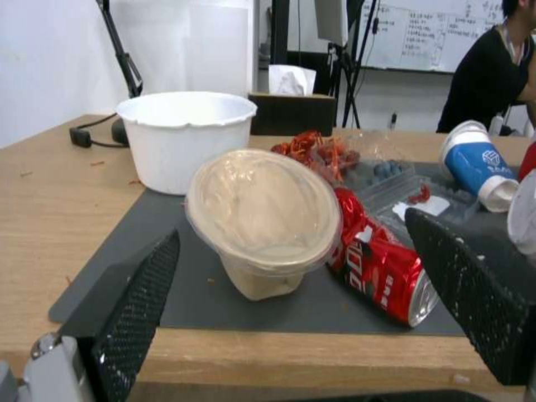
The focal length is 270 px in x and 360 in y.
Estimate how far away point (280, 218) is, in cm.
27.8
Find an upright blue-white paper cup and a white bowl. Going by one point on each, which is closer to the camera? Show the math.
Upright blue-white paper cup: pixel (481, 167), depth: about 44.6 cm
White bowl: pixel (187, 134), depth: about 37.2 cm
Compare the depths: 37.2 < 44.6
Answer: white bowl
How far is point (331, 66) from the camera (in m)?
2.265
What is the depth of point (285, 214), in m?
0.281
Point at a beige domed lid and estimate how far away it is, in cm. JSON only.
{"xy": [262, 217], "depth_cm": 28.9}
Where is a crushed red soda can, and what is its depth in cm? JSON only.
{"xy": [385, 268], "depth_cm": 23.6}
